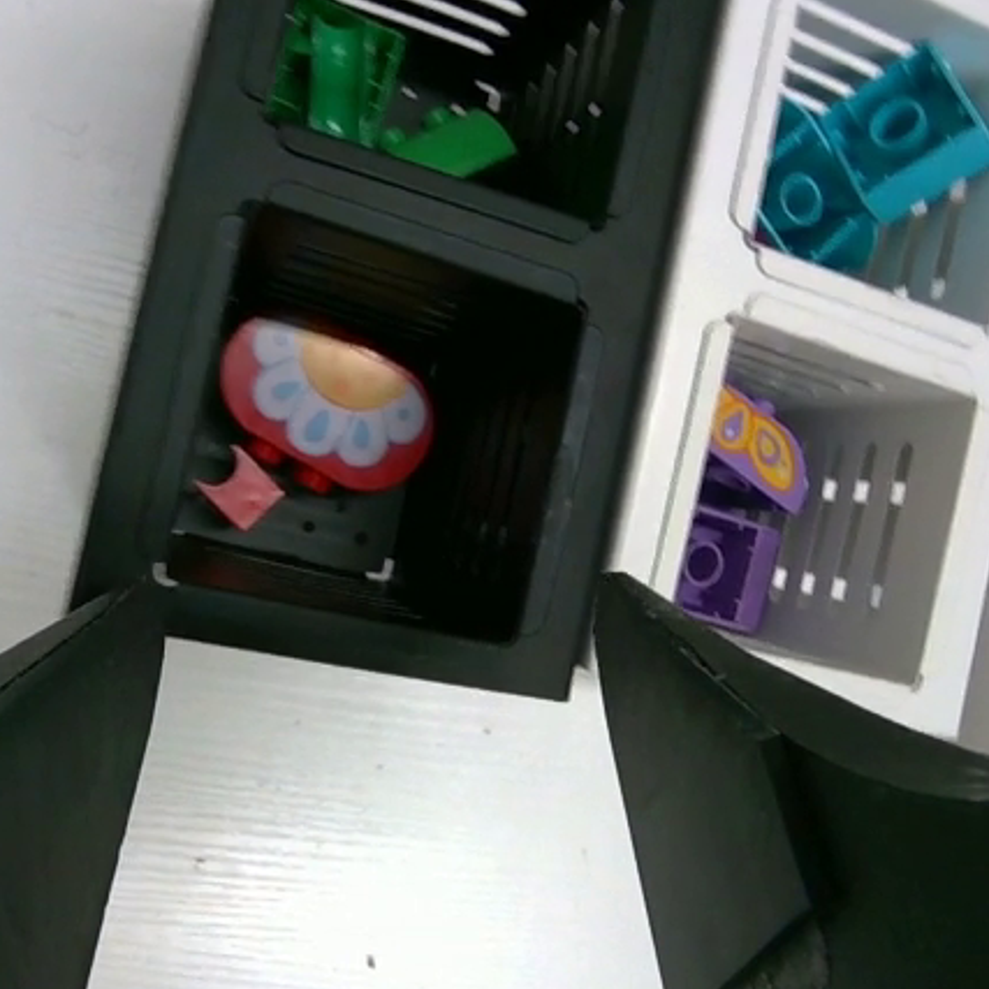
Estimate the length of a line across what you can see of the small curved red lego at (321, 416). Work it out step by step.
True size ≈ 4.2 cm
Edges: (302, 482), (344, 342)
Size in pixels = √((344 − 302)² + (482 − 342)²) = 146 px
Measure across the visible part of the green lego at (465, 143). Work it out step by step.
True size ≈ 3.8 cm
Edges: (383, 143), (513, 143)
Size in pixels = 513 − 383 = 130 px
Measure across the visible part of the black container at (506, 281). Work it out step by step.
True size ≈ 10.7 cm
Edges: (162, 217), (654, 319)
Size in pixels = √((654 − 162)² + (319 − 217)²) = 502 px
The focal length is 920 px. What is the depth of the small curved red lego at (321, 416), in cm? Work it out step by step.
Distance = focal length × true size ÷ size in pixels = 920 × 4.2 ÷ 146 = 26.5 cm
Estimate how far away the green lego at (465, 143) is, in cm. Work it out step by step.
Distance = focal length × true size ÷ size in pixels = 920 × 3.8 ÷ 130 = 26.9 cm
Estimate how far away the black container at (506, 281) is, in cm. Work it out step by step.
Distance = focal length × true size ÷ size in pixels = 920 × 10.7 ÷ 502 = 19.6 cm
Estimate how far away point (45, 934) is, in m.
0.100
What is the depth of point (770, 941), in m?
0.078
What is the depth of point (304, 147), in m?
0.180
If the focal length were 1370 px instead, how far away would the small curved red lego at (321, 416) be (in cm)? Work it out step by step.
Distance = focal length × true size ÷ size in pixels = 1370 × 4.2 ÷ 146 = 39.4 cm
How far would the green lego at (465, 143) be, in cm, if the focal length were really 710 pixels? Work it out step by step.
Distance = focal length × true size ÷ size in pixels = 710 × 3.8 ÷ 130 = 20.8 cm
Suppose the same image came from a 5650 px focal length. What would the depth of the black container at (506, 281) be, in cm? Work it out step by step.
Distance = focal length × true size ÷ size in pixels = 5650 × 10.7 ÷ 502 = 120.4 cm
